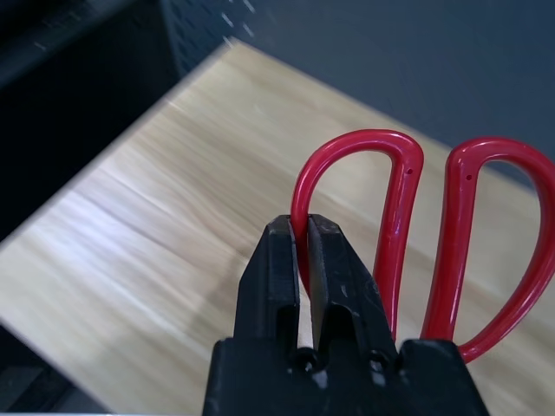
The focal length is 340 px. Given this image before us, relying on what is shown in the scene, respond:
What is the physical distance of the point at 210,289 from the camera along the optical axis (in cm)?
21.7

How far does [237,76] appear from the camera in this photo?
0.310 m

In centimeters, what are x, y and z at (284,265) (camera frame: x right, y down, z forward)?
(0.2, 1.6, 9.3)

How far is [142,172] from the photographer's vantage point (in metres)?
0.256

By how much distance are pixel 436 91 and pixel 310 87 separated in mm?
106

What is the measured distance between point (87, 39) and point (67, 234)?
38.7 centimetres

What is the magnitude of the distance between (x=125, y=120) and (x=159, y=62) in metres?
0.124

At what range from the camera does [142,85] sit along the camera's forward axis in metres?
0.614

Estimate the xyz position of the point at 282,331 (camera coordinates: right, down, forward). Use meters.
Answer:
(0.001, 0.028, 0.078)

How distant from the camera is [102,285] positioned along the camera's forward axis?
0.213 metres

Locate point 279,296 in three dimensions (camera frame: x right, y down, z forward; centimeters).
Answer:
(0.1, 2.1, 8.1)

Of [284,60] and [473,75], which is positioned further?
[284,60]

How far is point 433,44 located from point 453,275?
0.187m

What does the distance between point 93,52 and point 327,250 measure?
549mm

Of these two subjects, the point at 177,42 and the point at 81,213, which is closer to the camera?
the point at 81,213

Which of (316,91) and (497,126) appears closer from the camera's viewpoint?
(497,126)

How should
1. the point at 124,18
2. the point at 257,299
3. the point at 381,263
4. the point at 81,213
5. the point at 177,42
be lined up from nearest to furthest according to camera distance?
the point at 257,299 < the point at 381,263 < the point at 81,213 < the point at 177,42 < the point at 124,18

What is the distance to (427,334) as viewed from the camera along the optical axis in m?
0.113

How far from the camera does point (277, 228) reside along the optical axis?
0.113 m

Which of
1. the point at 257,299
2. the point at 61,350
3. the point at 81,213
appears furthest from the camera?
the point at 81,213

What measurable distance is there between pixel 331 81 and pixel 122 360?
0.265 m

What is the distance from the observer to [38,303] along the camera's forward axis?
205 mm

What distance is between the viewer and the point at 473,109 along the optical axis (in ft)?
0.816
